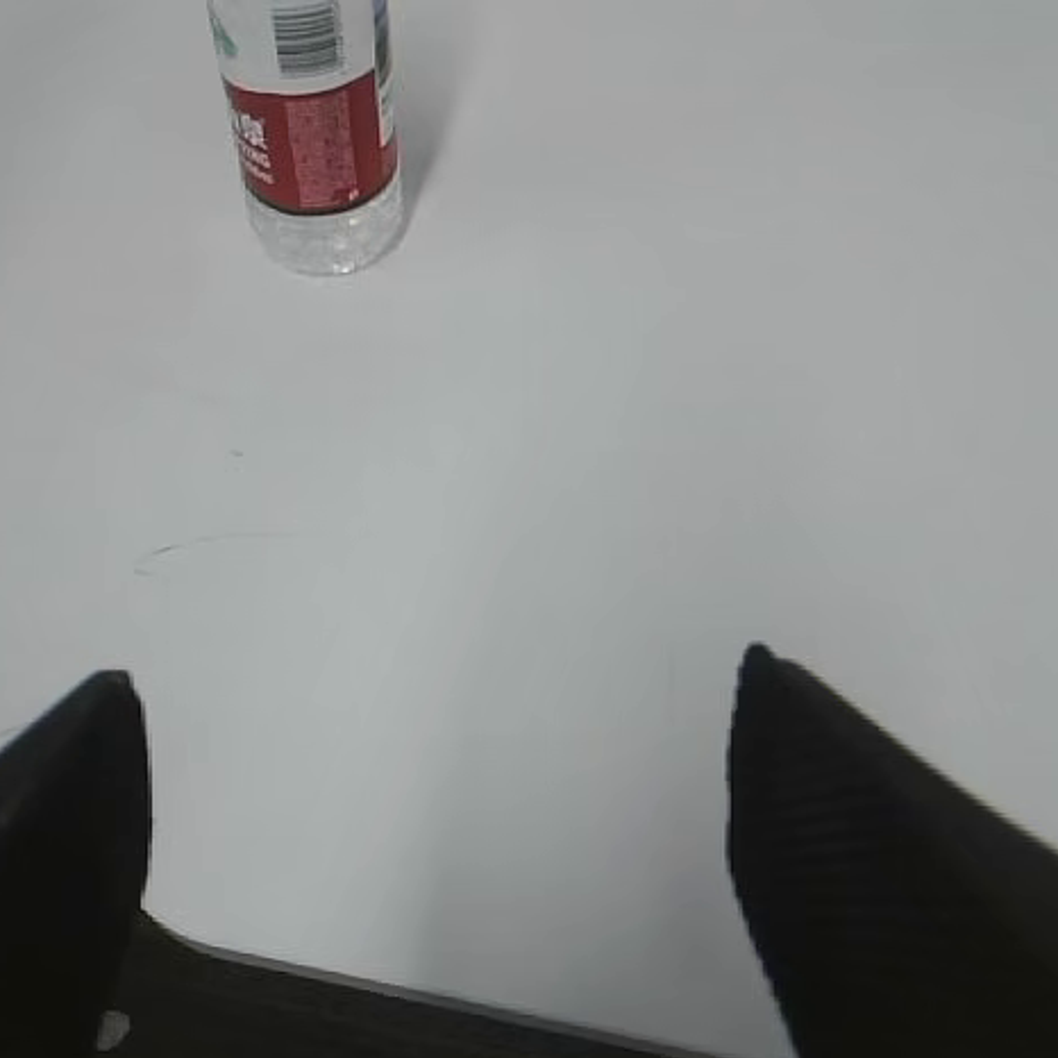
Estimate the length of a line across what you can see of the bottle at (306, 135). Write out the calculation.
True size ~ 6.0 cm
Edges: (233, 141), (396, 129)
Size in pixels = sqrt((396 - 233)**2 + (141 - 129)**2) = 163 px
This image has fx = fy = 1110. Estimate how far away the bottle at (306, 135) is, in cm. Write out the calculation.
Distance = focal length * true size / size in pixels = 1110 * 6.0 / 163 = 40.9 cm
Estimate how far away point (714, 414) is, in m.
0.416
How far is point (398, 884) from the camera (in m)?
0.323
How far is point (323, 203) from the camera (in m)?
0.419
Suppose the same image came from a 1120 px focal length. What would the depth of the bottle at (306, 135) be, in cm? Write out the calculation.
Distance = focal length * true size / size in pixels = 1120 * 6.0 / 163 = 41.2 cm
